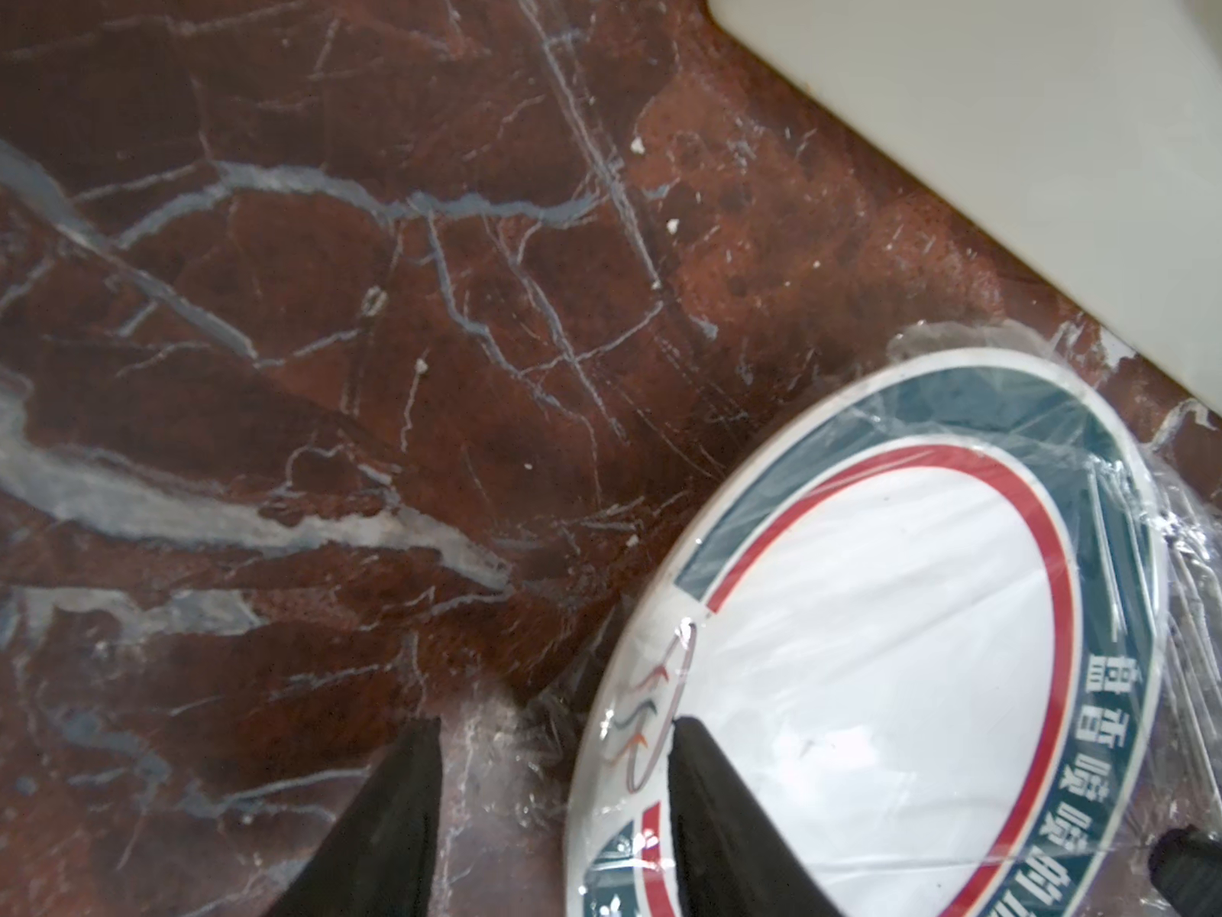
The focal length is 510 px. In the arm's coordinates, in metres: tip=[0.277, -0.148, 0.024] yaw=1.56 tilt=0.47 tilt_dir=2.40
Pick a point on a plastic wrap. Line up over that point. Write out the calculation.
Plastic wrap: pixel (955, 622)
Spot straight below the gripper: (530, 701)
Offset right in the picture ≈ 0.111 m
Offset up in the picture ≈ 0.004 m
Picture right, in the arm's axes = (cos(yaw), sin(yaw)) = (cos(1.56), sin(1.56)) = (0.011, 1.000)
Picture up, in the arm's axes = (-sin(yaw), cos(yaw)) = (-1.000, 0.011)
Move = offset right × picture right + offset up × picture up = 0.111 × (0.011, 1.000) + 0.004 × (-1.000, 0.011) = (-0.003, 0.111) m
Target = tip + move = (0.277, -0.148) + (-0.003, 0.111) = (0.274, -0.037) m
Length of the move = √((-0.003)² + 0.111²) = 0.111 m
Lined up before the move (within 0.02 m)? 0.111 ≥ 0.02, so no
